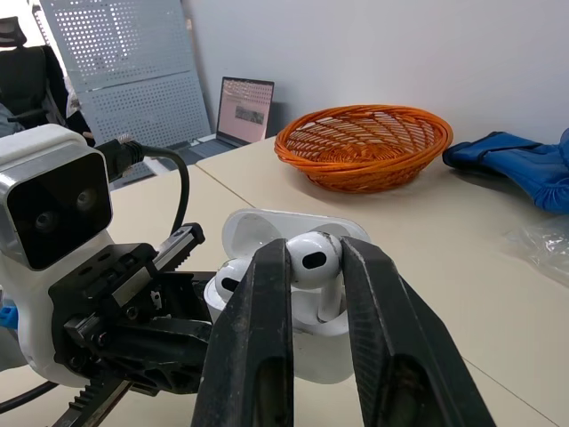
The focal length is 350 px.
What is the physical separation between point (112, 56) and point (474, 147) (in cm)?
131.1

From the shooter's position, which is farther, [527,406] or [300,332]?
[527,406]

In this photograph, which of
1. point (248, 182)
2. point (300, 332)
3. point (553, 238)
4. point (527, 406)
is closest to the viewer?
point (300, 332)

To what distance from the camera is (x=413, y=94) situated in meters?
0.674

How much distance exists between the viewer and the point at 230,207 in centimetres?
57.1

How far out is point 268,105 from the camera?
0.993 m

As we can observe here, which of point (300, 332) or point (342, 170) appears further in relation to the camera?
point (342, 170)

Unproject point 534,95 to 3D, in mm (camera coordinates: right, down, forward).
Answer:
(373, -179, 513)

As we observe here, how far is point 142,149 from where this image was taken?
0.188 meters

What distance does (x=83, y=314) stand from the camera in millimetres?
137

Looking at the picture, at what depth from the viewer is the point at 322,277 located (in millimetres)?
94

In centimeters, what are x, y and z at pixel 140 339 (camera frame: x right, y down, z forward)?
(-5.7, 4.9, 13.3)

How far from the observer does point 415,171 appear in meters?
0.530

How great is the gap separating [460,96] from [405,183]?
19.4cm

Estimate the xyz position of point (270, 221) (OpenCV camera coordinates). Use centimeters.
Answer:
(-0.6, 0.3, 13.5)

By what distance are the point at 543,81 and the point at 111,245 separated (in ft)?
1.991

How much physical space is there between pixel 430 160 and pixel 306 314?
0.462 meters

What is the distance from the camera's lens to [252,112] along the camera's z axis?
1058 millimetres

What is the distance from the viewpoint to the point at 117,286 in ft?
0.463

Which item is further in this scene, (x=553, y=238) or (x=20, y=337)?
(x=553, y=238)

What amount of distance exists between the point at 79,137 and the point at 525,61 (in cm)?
60.7

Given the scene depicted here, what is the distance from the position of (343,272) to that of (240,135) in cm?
106.5

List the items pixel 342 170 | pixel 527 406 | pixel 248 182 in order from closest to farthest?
1. pixel 527 406
2. pixel 342 170
3. pixel 248 182
